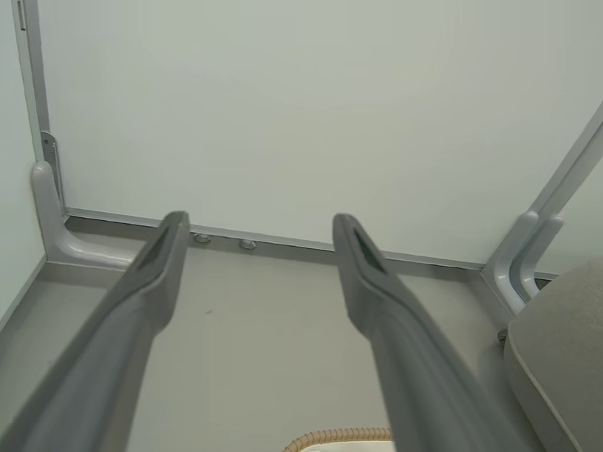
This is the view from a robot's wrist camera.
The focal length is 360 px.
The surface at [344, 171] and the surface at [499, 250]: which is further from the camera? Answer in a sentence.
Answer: Looking at the surface at [344, 171] and the surface at [499, 250], the one further back is the surface at [499, 250].
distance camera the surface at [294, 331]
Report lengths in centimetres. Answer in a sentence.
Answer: Along the camera's viewing axis, the surface at [294, 331] is 63.2 centimeters out.
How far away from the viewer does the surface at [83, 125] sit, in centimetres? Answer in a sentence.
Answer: The camera sees the surface at [83, 125] at a depth of 50.7 centimeters.
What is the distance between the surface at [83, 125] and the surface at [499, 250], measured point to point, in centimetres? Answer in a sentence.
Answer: The Euclidean distance from the surface at [83, 125] to the surface at [499, 250] measures 82.4 centimeters.
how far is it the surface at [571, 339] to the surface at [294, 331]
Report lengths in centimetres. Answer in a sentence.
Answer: The direct distance between the surface at [571, 339] and the surface at [294, 331] works out to 38.4 centimeters.
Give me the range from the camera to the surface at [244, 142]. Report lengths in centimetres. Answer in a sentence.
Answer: From where the picture was taken, the surface at [244, 142] is about 57.6 centimeters away.
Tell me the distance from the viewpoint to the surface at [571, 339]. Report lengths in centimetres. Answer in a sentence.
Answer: Along the camera's viewing axis, the surface at [571, 339] is 52.6 centimeters out.
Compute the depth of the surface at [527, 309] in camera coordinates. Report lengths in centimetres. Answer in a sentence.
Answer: Measured from the camera, the surface at [527, 309] is 61.4 centimeters away.
